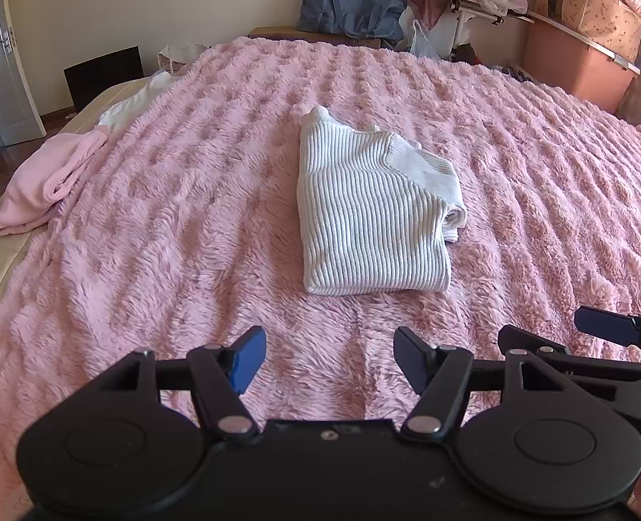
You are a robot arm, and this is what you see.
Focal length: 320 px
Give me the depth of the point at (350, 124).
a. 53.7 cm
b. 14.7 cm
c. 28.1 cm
a

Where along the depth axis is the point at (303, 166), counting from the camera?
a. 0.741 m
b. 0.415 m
b

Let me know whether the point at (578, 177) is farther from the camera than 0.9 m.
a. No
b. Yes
a

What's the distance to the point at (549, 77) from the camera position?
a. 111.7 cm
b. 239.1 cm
a

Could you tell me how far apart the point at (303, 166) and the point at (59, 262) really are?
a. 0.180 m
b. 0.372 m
b

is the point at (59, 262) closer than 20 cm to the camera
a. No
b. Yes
a

